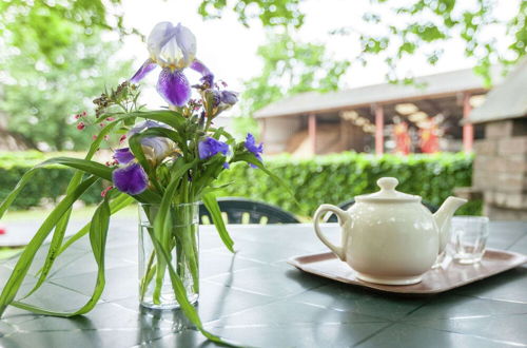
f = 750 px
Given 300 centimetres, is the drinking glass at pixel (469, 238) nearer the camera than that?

yes

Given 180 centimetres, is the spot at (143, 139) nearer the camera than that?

yes

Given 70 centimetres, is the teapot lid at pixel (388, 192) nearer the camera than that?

no

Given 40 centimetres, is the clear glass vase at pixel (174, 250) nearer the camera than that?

no

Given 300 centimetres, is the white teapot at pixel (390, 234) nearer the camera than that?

yes

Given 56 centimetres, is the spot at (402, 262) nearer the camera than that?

no

